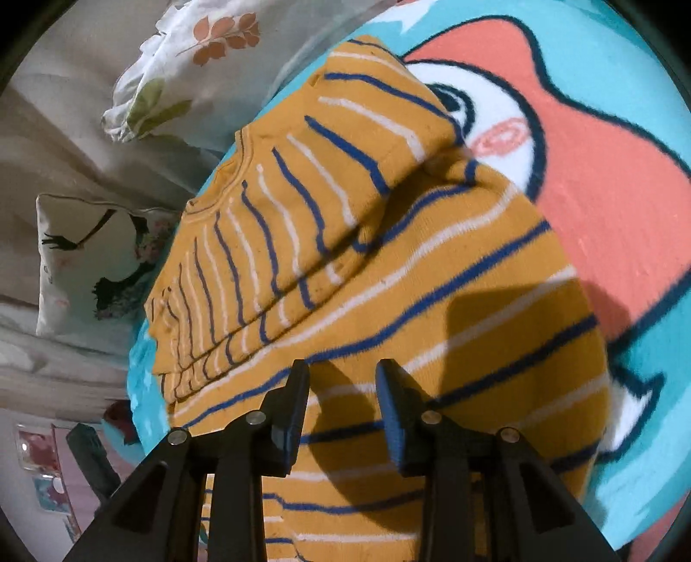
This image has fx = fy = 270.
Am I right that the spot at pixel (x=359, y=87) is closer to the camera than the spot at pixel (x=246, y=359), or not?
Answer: yes
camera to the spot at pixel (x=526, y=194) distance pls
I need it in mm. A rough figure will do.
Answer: 93mm
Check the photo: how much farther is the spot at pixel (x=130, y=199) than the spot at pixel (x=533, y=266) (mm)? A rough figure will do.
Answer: 243mm
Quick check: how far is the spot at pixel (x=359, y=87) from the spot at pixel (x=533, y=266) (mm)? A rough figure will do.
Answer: 128mm
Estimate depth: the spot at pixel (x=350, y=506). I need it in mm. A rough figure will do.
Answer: 104mm
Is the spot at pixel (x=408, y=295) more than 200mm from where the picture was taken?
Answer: no
